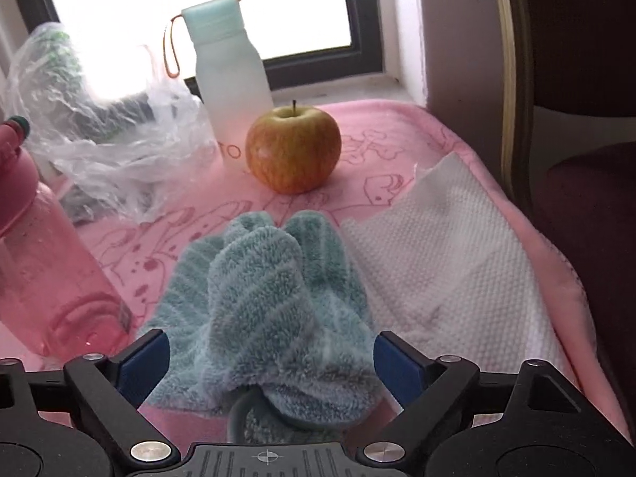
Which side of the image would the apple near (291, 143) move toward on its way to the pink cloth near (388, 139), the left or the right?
right

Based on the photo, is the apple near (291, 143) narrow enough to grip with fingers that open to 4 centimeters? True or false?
false

